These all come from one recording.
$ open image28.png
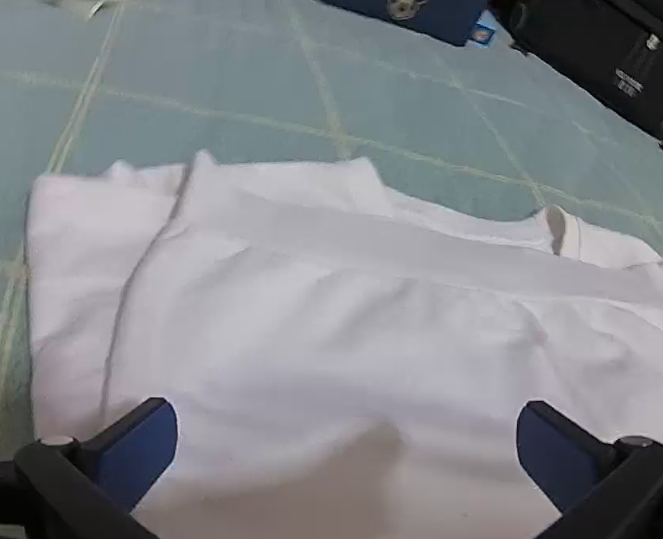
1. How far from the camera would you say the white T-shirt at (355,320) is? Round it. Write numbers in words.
Twenty-six centimetres.
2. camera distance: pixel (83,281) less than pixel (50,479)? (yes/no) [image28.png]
No.
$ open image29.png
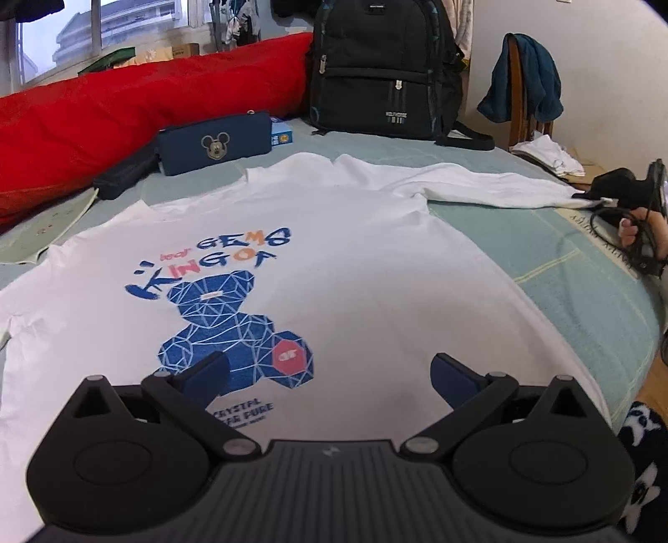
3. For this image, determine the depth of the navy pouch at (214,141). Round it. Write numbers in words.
Forty-six centimetres.
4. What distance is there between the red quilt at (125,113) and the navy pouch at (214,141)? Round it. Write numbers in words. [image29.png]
Twenty-six centimetres.
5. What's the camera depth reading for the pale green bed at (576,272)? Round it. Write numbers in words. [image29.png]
Twenty-five centimetres.
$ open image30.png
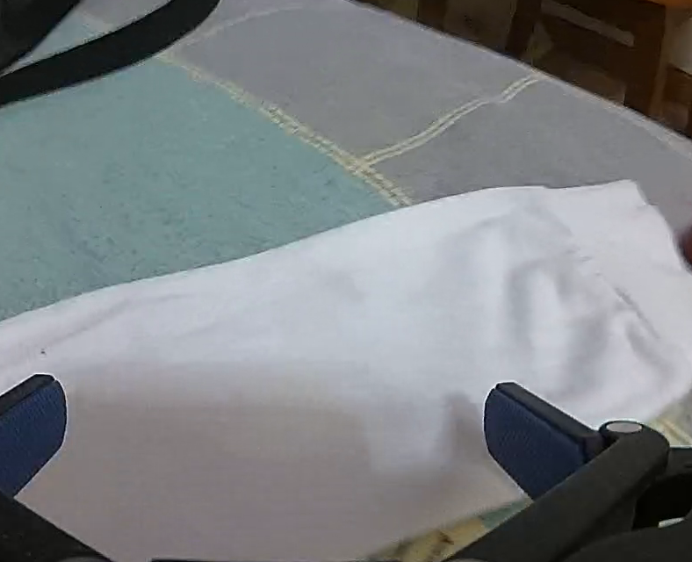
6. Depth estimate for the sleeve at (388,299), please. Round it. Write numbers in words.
Twenty centimetres.
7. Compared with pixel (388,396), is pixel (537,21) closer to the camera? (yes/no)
No.
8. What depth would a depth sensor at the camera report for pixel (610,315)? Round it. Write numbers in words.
Twenty centimetres.
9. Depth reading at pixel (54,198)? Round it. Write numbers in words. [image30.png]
Twenty-six centimetres.
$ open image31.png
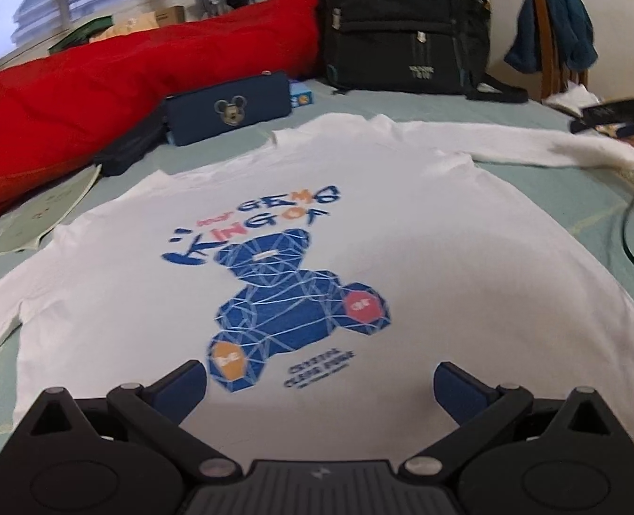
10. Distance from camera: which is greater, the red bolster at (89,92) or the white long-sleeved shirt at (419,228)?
The red bolster.
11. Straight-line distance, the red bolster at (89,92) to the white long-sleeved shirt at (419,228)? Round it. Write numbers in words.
Sixty-five centimetres.
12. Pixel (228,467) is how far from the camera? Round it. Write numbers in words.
Six centimetres.
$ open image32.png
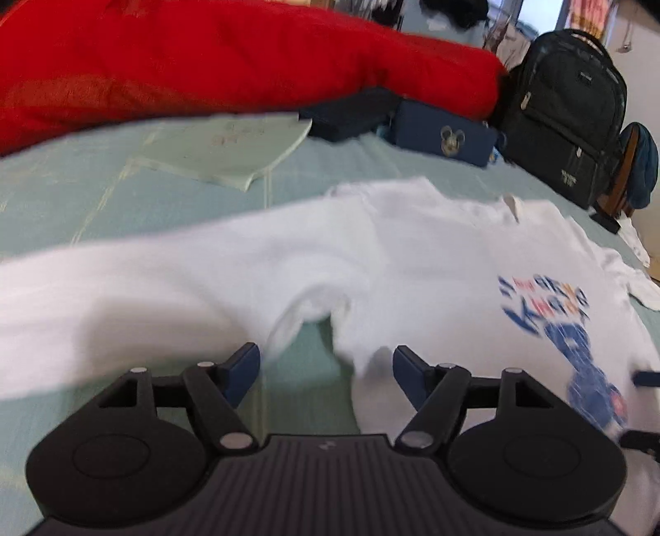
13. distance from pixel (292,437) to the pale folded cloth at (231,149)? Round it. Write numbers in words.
Thirty-four centimetres.
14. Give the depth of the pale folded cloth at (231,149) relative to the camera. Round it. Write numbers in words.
Thirty-two centimetres.
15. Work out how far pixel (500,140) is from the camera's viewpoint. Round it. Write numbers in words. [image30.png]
Twenty-eight centimetres.
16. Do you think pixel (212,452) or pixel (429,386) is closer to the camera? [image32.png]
Pixel (212,452).
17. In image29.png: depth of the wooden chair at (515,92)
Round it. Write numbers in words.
Eighty-eight centimetres.
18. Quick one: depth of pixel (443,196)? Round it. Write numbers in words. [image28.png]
Thirty-seven centimetres.
